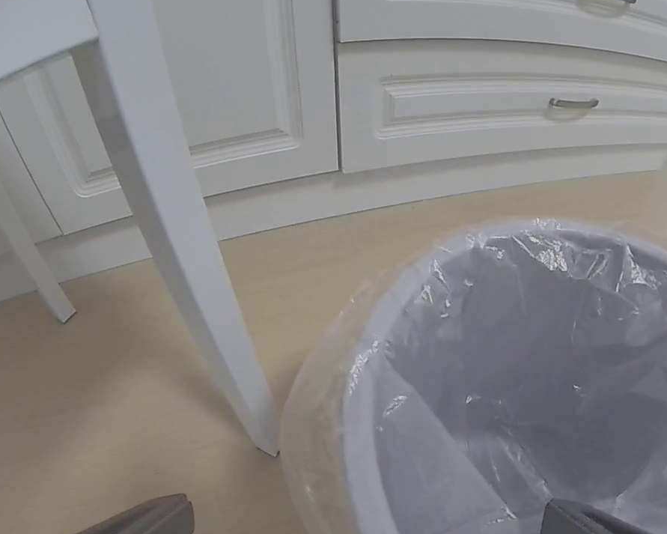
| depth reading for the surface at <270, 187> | 0.55 meters. |
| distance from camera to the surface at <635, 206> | 0.63 meters. |
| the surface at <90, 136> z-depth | 0.42 meters. |
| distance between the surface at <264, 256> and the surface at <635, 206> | 0.70 meters. |
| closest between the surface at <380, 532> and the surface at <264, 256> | The surface at <380, 532>. |
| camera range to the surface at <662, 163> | 0.73 meters. |
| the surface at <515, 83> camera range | 0.51 meters. |
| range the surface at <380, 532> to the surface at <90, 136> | 0.50 meters. |
